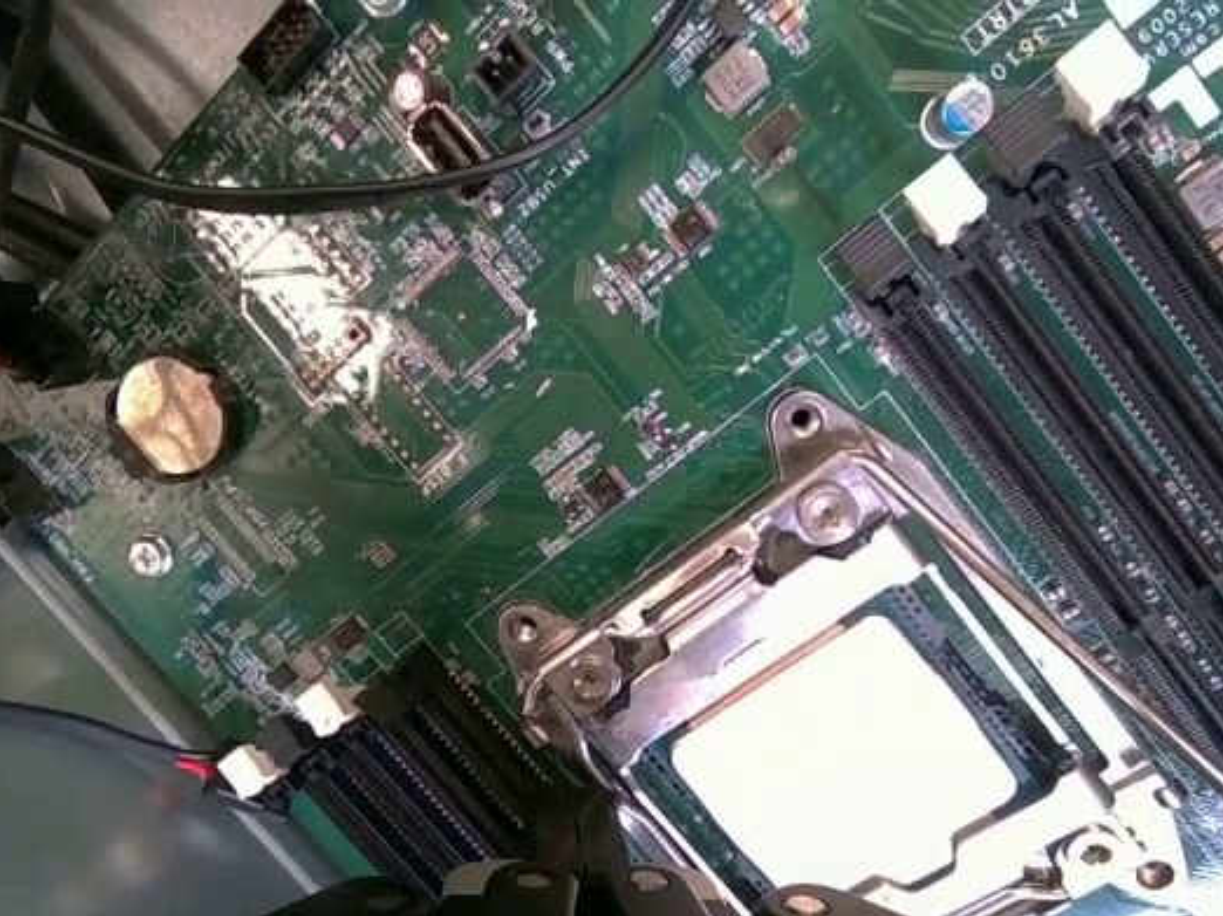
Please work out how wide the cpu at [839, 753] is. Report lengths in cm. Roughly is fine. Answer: ~4 centimetres
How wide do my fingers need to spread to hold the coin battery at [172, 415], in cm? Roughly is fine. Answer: ~2 centimetres
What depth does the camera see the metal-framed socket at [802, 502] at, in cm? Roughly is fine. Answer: ~14 centimetres
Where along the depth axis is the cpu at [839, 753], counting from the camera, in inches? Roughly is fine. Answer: ~6 inches
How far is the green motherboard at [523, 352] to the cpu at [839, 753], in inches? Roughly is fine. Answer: ~3 inches
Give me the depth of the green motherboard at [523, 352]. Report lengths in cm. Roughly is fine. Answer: ~15 centimetres
